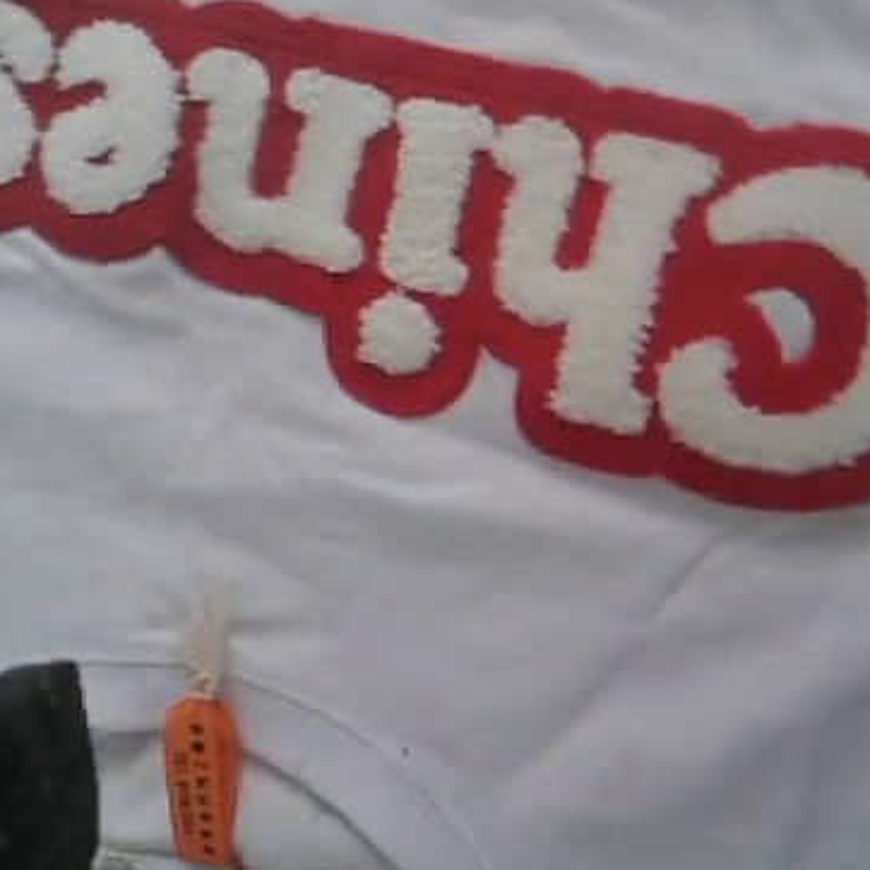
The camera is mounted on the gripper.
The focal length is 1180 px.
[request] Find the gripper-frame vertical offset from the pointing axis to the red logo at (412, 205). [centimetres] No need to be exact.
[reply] The up/down move of the end effector in its own frame that lines it up with the red logo at (412, 205) is 2 cm up.
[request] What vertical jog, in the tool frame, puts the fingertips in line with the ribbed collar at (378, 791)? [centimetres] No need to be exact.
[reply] The TCP, moving up or down in the end effector's frame to center on the ribbed collar at (378, 791), needs to go 12 cm down.
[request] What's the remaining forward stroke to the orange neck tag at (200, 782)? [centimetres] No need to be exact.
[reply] About 15 cm, forward only.
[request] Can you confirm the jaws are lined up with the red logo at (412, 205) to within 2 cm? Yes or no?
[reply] no
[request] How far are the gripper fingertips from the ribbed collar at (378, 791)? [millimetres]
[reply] The ribbed collar at (378, 791) is 195 mm away.
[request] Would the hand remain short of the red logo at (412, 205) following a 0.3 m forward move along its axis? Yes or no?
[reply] no
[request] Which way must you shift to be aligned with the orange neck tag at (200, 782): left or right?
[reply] Pretty sure it's left.
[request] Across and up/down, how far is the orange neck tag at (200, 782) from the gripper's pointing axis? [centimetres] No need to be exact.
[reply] Move the gripper 8 cm to the left and 12 cm down.
